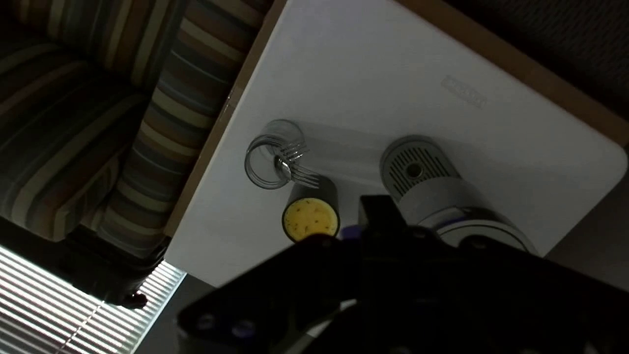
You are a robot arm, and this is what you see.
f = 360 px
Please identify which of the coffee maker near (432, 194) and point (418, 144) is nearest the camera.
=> coffee maker near (432, 194)
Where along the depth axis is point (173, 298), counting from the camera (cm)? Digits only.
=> 118.4
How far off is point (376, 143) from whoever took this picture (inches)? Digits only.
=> 24.3
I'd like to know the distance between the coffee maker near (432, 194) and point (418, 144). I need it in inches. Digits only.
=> 9.3
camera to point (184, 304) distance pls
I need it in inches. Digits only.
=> 46.7
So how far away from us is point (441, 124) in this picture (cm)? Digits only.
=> 59.7
